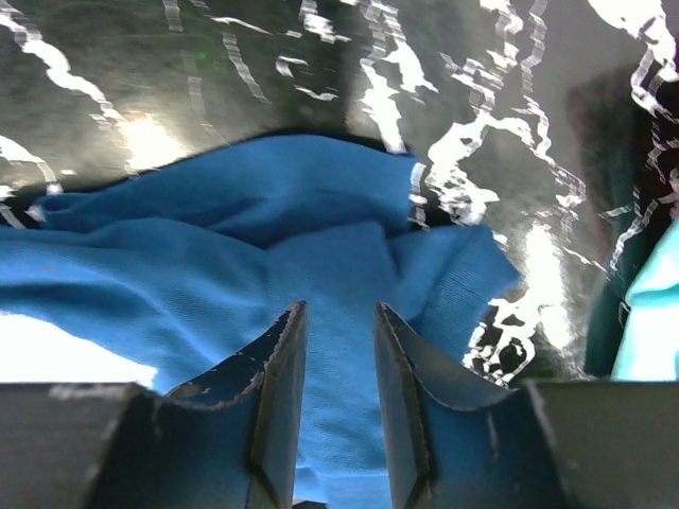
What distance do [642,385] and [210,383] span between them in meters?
0.069

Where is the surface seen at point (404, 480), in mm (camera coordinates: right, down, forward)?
(13, 46, 85)

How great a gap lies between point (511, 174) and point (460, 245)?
41mm

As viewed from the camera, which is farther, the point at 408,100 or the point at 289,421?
the point at 408,100

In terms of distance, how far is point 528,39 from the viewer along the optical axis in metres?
0.160

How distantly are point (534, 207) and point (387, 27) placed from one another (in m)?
0.110

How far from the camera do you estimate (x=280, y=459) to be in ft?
0.306

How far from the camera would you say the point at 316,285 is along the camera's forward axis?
6.56 inches

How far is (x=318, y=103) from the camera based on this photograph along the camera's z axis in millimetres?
163

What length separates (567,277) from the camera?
0.231m

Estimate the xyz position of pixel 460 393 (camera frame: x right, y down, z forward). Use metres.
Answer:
(0.020, 0.023, 0.070)

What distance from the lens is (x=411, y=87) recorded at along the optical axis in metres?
0.164

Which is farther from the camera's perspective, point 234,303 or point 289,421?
point 234,303

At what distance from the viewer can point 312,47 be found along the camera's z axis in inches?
5.99

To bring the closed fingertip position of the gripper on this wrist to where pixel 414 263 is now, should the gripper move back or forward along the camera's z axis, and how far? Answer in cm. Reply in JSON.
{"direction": "forward", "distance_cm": 3.7}

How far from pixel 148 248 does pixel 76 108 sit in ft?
0.189

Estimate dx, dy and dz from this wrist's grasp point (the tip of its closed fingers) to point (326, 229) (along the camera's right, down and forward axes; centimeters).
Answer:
(-0.6, -3.2, 2.8)

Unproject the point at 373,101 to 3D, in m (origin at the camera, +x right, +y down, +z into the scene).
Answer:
(0.012, -0.063, 0.166)

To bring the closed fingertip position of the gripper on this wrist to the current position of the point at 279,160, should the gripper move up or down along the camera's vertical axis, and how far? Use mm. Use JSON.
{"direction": "up", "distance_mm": 59}

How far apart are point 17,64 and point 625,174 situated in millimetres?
258

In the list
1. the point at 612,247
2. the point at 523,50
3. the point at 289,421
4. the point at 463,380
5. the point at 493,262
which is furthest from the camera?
the point at 612,247

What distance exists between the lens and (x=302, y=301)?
155mm

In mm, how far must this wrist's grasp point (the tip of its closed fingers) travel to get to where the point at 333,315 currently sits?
18

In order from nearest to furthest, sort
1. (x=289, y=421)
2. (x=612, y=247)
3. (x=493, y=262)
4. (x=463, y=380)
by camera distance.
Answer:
(x=463, y=380) < (x=289, y=421) < (x=493, y=262) < (x=612, y=247)

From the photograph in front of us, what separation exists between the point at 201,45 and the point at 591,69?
0.155 m

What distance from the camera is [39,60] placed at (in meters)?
0.144
